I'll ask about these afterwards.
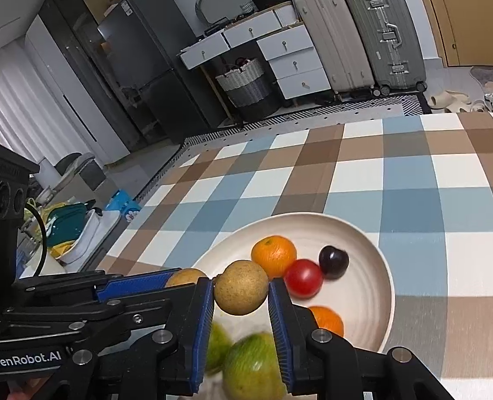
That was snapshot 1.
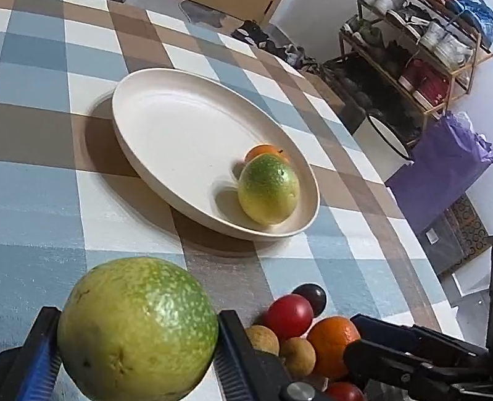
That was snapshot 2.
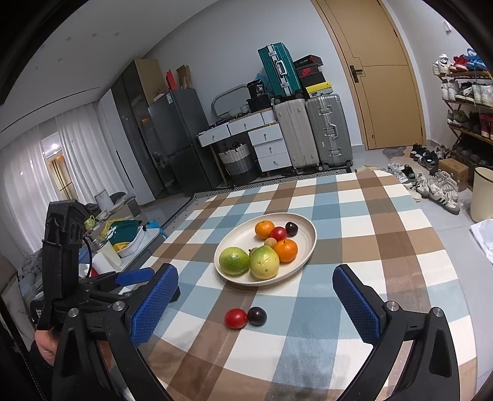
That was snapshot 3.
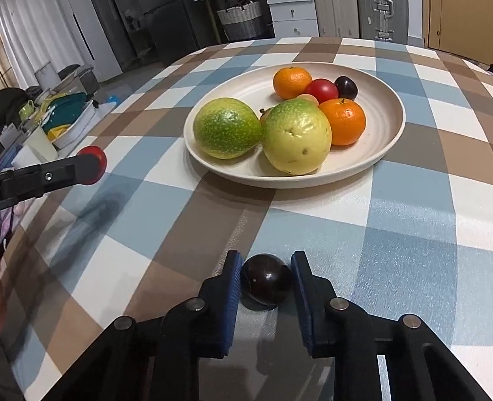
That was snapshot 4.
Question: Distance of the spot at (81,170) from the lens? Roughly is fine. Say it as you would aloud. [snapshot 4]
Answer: Fourteen centimetres.

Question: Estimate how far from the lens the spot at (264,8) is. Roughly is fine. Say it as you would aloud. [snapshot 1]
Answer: One hundred forty-one centimetres.

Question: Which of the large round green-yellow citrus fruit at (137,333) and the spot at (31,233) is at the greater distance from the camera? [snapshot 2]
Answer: The spot at (31,233).

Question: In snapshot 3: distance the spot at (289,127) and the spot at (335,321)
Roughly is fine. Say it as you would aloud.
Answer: One hundred seventy-nine centimetres.

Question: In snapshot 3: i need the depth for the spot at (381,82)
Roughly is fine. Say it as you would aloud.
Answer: One hundred forty centimetres.

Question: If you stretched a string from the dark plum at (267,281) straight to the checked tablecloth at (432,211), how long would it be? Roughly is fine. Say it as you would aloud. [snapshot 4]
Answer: Twelve centimetres.

